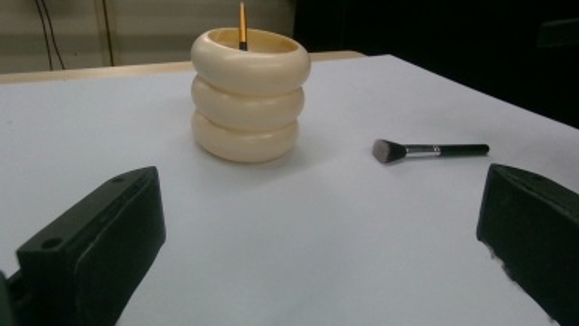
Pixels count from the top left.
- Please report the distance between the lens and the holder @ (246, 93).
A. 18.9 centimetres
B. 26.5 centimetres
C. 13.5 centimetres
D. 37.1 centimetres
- B.
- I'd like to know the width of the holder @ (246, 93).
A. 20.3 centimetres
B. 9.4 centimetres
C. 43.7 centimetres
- B.
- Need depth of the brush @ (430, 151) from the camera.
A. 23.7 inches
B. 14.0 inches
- B.
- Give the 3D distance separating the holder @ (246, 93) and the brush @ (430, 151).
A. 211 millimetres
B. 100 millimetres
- A.
